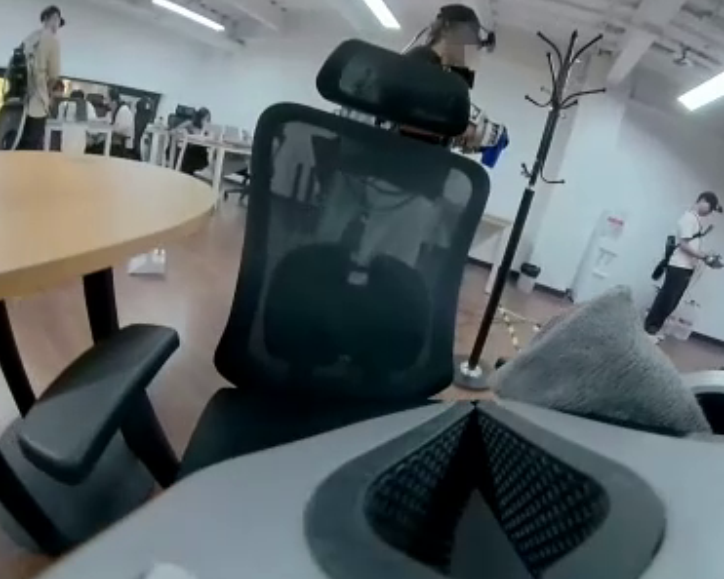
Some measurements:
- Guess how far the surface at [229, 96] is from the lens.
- 4.23 m
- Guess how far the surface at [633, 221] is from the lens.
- 2.33 m
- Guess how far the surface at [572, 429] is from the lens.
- 0.07 m
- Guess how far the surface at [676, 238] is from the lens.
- 1.78 m
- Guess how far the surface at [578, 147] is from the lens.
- 2.41 m
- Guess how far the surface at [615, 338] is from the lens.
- 0.08 m
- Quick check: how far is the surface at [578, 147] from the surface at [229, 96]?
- 5.10 m
